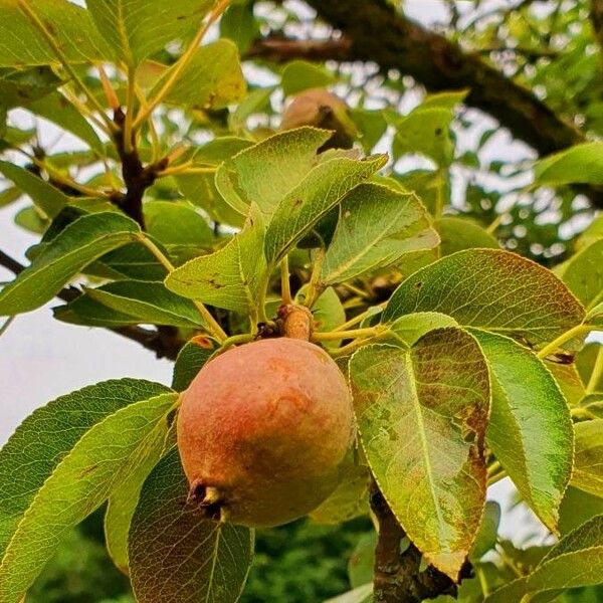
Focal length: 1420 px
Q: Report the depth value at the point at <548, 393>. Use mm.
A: 361 mm
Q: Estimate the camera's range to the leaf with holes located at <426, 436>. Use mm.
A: 355 mm
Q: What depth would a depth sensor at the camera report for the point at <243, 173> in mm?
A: 417 mm
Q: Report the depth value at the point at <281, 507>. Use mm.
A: 348 mm
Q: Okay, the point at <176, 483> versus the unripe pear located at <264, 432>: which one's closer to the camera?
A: the unripe pear located at <264, 432>
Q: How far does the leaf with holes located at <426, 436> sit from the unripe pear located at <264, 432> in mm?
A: 43 mm
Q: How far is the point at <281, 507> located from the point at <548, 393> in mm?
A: 74 mm
